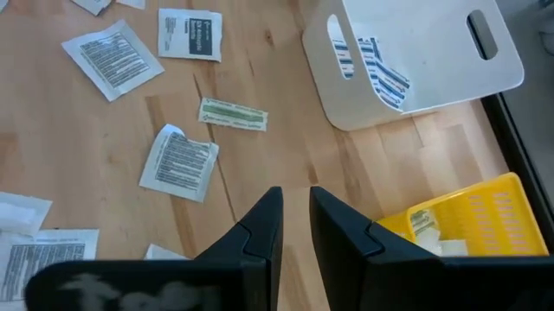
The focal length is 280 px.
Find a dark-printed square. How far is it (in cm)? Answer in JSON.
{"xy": [201, 25], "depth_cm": 25.9}
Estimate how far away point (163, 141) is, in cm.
22.5
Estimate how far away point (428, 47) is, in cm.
34.8
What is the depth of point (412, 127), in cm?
32.3
